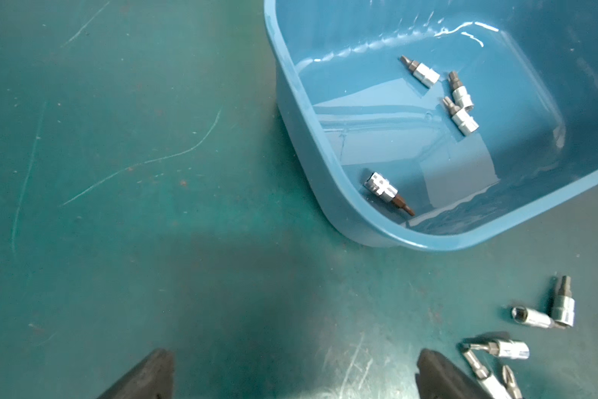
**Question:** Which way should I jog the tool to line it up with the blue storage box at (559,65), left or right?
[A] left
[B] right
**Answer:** [B]

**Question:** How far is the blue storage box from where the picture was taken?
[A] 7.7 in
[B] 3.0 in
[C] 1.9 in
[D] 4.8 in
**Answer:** [A]

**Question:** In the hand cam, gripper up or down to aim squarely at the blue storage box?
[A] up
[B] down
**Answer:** [A]

